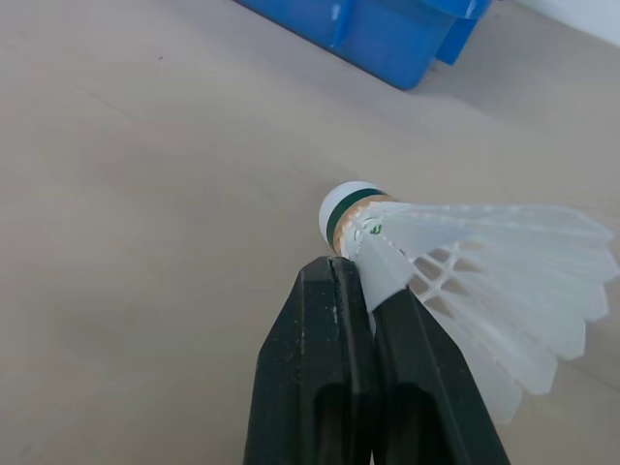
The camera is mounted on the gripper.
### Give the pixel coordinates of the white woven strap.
The camera can't see the white woven strap from here.

